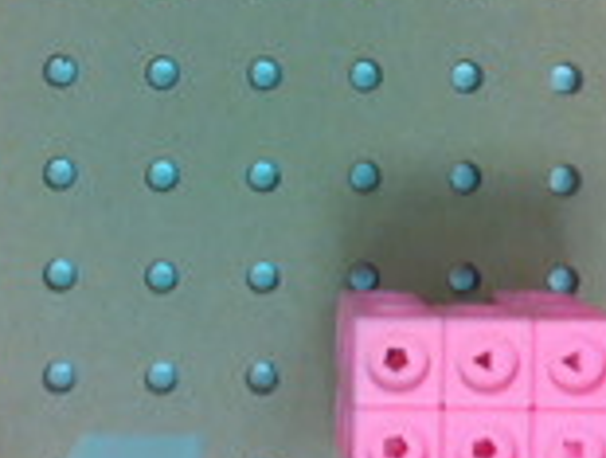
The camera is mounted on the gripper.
**What's the depth of the pink block located at (478,397) in this frame?**
25.2 cm

**Find the distance between the spot at (314,48) and the camera.**
28.2 cm

**If I'm looking through this camera, how far away is the spot at (541,369)?**
25.2 cm

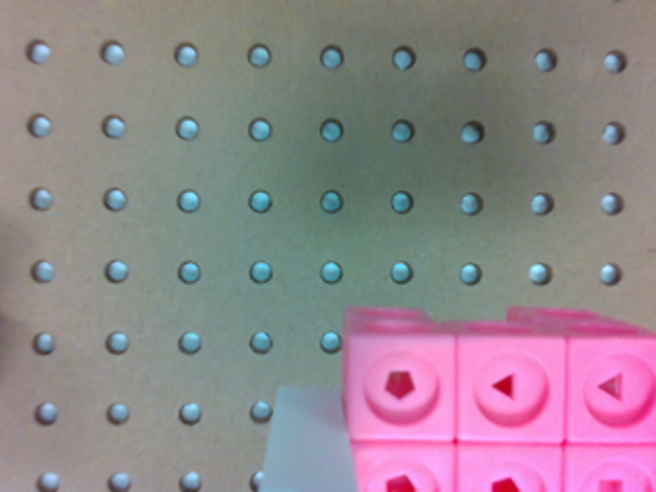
**What's the depth of the spot at (130,441) in this frame?**
21.3 cm

**Find the distance between the spot at (638,31) and the camera.**
21.5 cm

**If I'm looking through this camera, how far away is the spot at (374,103)?**
21.2 cm

